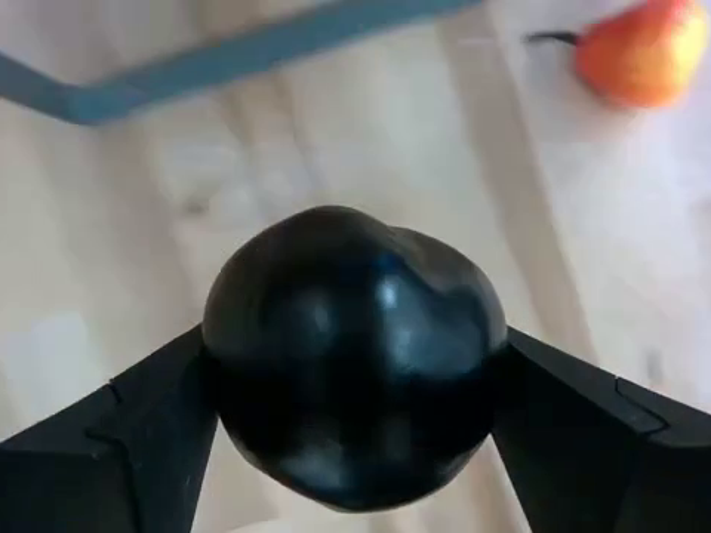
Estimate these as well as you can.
Operator: Range to the dark round fruit located at 351,356? Measure in inches. Round it. Spell it out.
Robot: Three inches.
Operator: If I'm looking through this camera, how far away is pixel 385,79? Measure in inches. Round it. Spell it out.
Robot: Seven inches.
Operator: Where along the depth axis is pixel 705,202, counting from the camera? Measure in inches. Round it. Spell it out.
Robot: Seven inches.
Operator: What's the distance from my viewpoint to pixel 573,293? Measure in inches. Round it. Spell it out.
Robot: Seven inches.
Operator: Estimate the camera's range to pixel 17,237. Measure in inches. Round it. Spell it out.
Robot: Seven inches.
Operator: In this image, which is closer: pixel 153,505 or pixel 611,240?
Robot: Pixel 153,505.
